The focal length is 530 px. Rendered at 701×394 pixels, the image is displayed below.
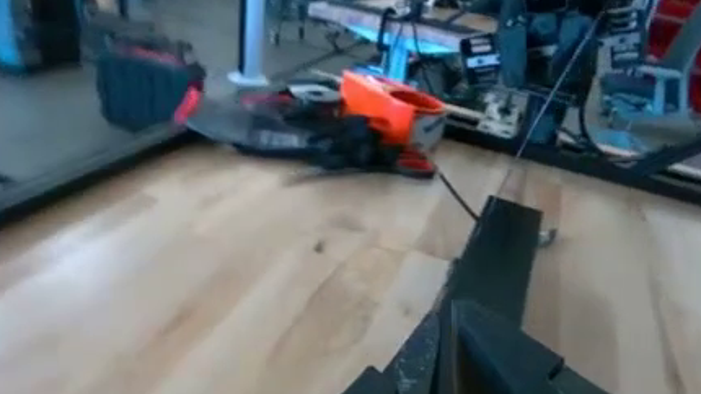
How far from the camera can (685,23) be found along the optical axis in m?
2.880

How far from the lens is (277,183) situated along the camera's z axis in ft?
1.799

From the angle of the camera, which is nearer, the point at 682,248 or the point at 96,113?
the point at 682,248

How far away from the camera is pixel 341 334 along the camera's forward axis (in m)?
0.351

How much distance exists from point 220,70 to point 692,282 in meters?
3.470

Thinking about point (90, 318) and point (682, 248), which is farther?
point (682, 248)

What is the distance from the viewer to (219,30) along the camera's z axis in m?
4.415

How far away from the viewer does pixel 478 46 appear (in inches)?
22.26

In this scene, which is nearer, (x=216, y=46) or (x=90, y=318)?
(x=90, y=318)

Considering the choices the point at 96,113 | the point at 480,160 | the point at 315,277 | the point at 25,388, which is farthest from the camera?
the point at 96,113

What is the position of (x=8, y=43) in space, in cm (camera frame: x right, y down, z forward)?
(-202.2, -91.0, 338.8)

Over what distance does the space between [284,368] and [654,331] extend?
0.962 ft

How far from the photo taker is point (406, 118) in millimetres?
650

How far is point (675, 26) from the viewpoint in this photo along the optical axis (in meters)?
3.217

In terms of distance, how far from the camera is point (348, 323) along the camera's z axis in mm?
363

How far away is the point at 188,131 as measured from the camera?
605mm

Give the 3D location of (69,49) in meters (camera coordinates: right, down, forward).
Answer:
(-1.810, -0.948, 3.652)

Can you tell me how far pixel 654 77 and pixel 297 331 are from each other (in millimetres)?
3205

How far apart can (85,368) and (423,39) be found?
211.4 cm

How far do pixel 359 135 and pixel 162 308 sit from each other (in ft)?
1.045

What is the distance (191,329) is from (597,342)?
0.288m

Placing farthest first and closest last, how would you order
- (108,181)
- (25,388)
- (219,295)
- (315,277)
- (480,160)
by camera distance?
(480,160) > (108,181) > (315,277) > (219,295) > (25,388)

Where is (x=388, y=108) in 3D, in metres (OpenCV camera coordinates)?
(0.049, -0.110, 0.668)
